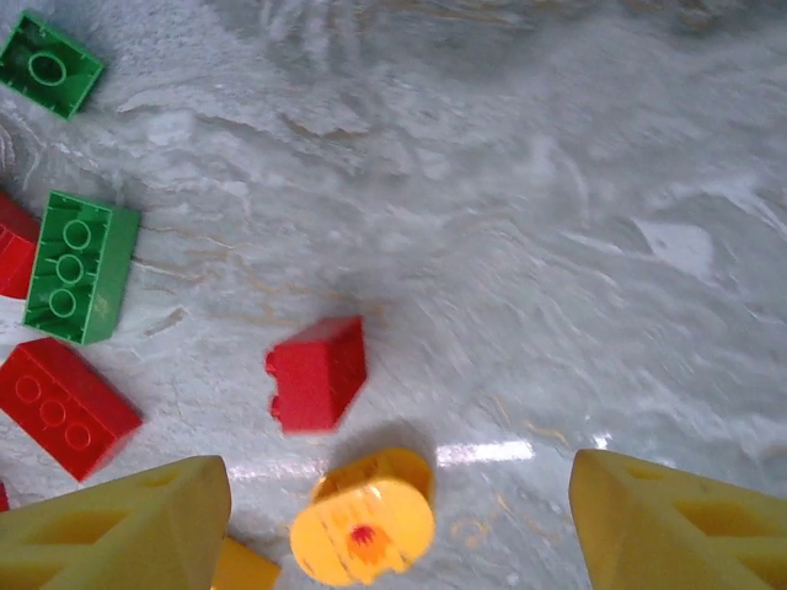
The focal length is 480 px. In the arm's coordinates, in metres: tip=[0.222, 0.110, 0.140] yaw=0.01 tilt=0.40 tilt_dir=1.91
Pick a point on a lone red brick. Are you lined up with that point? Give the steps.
Lone red brick: at (316, 373)
Spot straight below the gripper: (436, 355)
Offset right in the picture ≈ -0.036 m
Offset up in the picture ≈ 0.006 m (measured parallel to the ground, though from here the point appears below the landing spot)
Picture right, in the arm's axes = (cos(yaw), sin(yaw)) = (cos(0.01), sin(0.01)) = (1.000, 0.010)
Picture up, in the arm's axes = (-sin(yaw), cos(yaw)) = (-0.010, 1.000)
Move = offset right · picture right + offset up · picture up = -0.036 · (1.000, 0.010) + 0.006 · (-0.010, 1.000) = (-0.036, 0.006) m
New position = tip + move = (0.222, 0.110) + (-0.036, 0.006) = (0.186, 0.116) m
Length of the move = √((-0.036)² + 0.006²) = 0.036 m
Lined up (within 0.02 m)? 0.036 ≥ 0.02, so no
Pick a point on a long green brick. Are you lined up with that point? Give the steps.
Long green brick: at (69, 266)
Spot straight below the gripper: (436, 355)
Offset right in the picture ≈ -0.166 m
Offset up in the picture ≈ 0.044 m
Picture right, in the arm's axes = (cos(yaw), sin(yaw)) = (cos(0.01), sin(0.01)) = (1.000, 0.010)
Picture up, in the arm's axes = (-sin(yaw), cos(yaw)) = (-0.010, 1.000)
Move = offset right · picture right + offset up · picture up = -0.166 · (1.000, 0.010) + 0.044 · (-0.010, 1.000) = (-0.166, 0.042) m
New position = tip + move = (0.222, 0.110) + (-0.166, 0.042) = (0.056, 0.152) m
Length of the move = √((-0.166)² + 0.042²) = 0.171 m
Lined up (within 0.02 m)? 0.171 ≥ 0.02, so no
